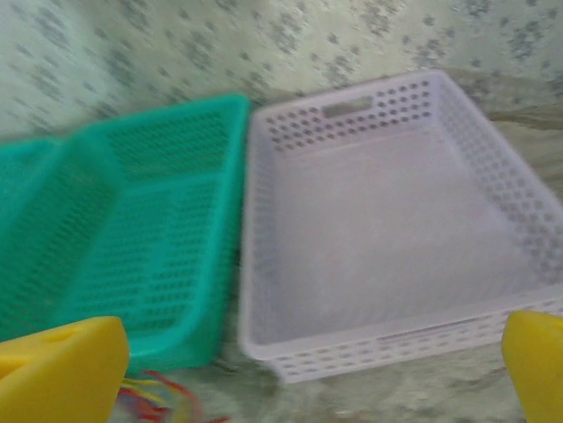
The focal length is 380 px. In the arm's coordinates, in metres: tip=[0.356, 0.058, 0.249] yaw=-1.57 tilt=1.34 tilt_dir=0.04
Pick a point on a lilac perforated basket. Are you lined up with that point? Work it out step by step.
Lilac perforated basket: at (389, 237)
Spot straight below the gripper: below the image
Gap right in the image ~ 0.038 m
Gap up in the image ~ 0.232 m
Image right, in the arm's axes = (cos(yaw), sin(yaw)) = (cos(-1.57), sin(-1.57)) = (0.001, -1.000)
Image up, in the arm's axes = (-sin(yaw), cos(yaw)) = (1.000, 0.001)
Move = gap right * image right + gap up * image up = 0.038 * (0.001, -1.000) + 0.232 * (1.000, 0.001) = (0.232, -0.038) m
Target = tip + move = (0.356, 0.058) + (0.232, -0.038) = (0.588, 0.020) m
Length of the move = sqrt(0.232**2 + (-0.038)**2) = 0.235 m
Lined up (within 0.02 m)? 0.235 >= 0.02, so no
